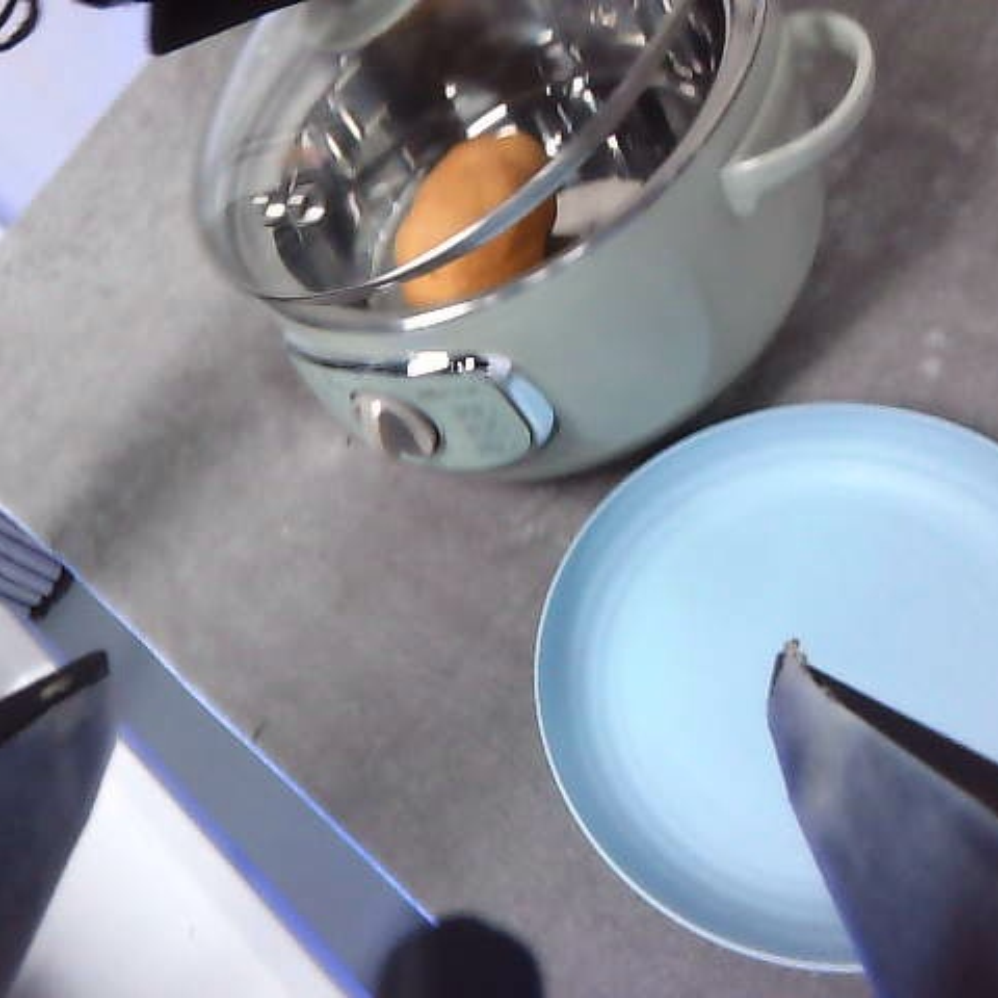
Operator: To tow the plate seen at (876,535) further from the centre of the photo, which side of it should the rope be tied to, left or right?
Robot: Right
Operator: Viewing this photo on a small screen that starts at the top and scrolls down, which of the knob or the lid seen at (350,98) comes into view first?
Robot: The lid
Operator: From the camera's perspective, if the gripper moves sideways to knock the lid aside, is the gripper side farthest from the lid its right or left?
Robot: Right
